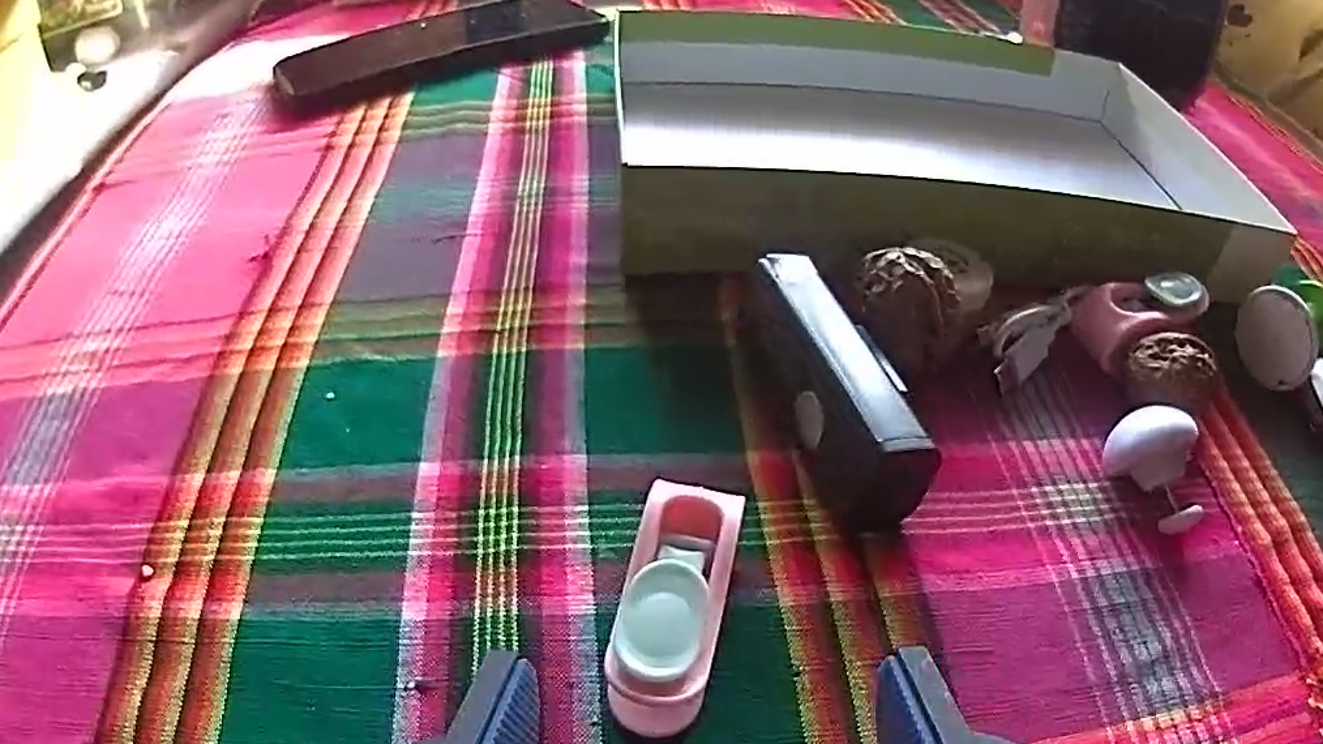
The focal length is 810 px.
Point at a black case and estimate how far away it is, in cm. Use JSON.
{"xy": [843, 393], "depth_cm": 16.1}
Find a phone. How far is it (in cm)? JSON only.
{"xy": [445, 47], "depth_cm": 32.1}
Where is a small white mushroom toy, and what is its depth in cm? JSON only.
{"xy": [1156, 452], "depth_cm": 17.0}
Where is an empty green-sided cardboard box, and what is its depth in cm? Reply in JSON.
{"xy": [915, 125], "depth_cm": 30.7}
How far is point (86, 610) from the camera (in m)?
0.14
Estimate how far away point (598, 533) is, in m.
0.17
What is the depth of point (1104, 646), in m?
0.15
